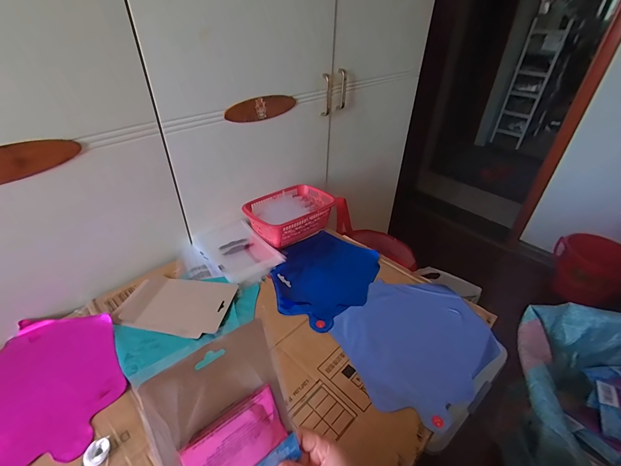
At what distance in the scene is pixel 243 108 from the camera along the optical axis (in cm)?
67.7

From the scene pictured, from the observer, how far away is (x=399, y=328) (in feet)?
1.849

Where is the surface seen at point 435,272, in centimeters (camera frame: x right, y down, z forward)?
(39.3, 12.3, 96.9)

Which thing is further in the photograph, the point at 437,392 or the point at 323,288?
the point at 323,288

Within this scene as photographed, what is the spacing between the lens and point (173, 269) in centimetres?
66.9

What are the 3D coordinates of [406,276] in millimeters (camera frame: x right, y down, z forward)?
(211, 94, 678)

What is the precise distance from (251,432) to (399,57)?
1183 millimetres

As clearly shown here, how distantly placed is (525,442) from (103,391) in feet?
2.333

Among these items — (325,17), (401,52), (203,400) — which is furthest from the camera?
(401,52)

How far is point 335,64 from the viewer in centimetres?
82.9

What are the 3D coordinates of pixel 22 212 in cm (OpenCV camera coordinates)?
(-50.4, -3.5, 54.1)

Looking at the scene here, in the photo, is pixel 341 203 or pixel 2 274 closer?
pixel 2 274

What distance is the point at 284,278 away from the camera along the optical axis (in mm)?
651

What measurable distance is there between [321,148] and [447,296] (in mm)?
551

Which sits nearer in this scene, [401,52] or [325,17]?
[325,17]

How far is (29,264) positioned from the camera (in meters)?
0.552

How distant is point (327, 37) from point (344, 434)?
0.839m

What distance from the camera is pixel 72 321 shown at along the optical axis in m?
0.553

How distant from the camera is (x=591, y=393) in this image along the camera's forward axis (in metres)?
0.643

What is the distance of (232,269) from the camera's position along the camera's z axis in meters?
0.658

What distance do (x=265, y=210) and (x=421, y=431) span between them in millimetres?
548

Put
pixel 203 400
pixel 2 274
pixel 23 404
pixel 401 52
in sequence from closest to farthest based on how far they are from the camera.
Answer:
pixel 203 400
pixel 23 404
pixel 2 274
pixel 401 52

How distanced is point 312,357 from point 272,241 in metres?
0.299
